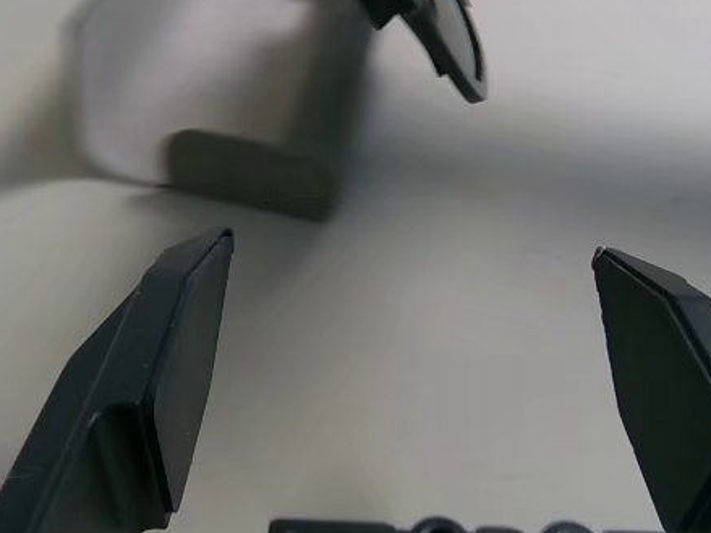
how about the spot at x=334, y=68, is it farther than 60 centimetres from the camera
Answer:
No.
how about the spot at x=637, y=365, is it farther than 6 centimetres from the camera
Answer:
Yes.
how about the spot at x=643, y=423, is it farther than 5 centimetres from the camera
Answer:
Yes.
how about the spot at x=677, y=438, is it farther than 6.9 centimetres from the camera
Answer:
Yes.
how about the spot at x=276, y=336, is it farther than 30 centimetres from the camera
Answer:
No.
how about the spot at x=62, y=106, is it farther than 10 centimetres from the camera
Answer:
Yes.
